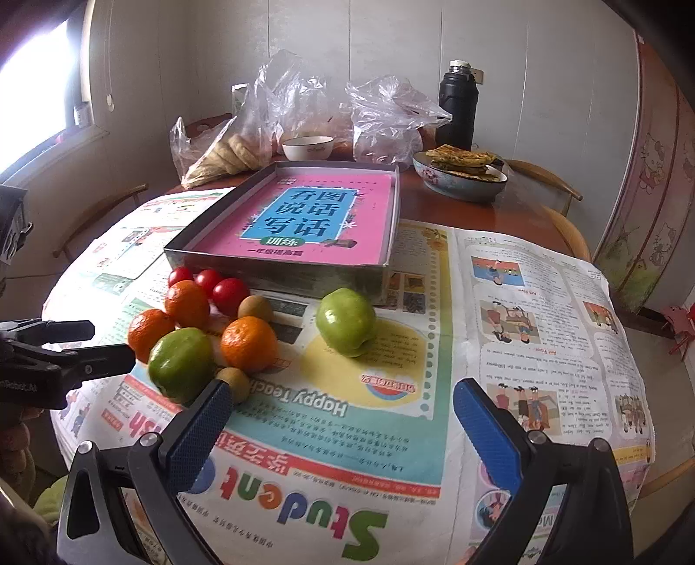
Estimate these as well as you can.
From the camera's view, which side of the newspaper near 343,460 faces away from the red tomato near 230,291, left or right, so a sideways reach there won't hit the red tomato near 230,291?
right
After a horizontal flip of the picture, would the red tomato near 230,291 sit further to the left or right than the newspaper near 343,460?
right
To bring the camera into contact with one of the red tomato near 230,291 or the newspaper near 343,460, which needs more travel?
the red tomato
